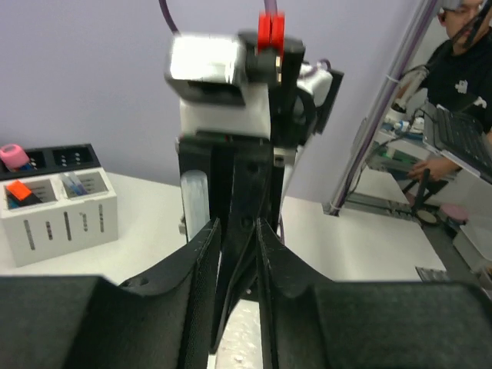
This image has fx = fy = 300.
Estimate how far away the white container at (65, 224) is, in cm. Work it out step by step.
True size ≈ 16.4 cm
Opposite edges: (50, 174), (69, 252)
Size in the image = √((69 − 50)² + (252 − 174)²) = 80 px
Depth = focal length × true size ÷ size in the image = 300 × 16.4 ÷ 80 = 61.5 cm
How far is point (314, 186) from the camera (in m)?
0.914
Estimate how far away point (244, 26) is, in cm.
68.6
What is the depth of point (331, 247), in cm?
79.9
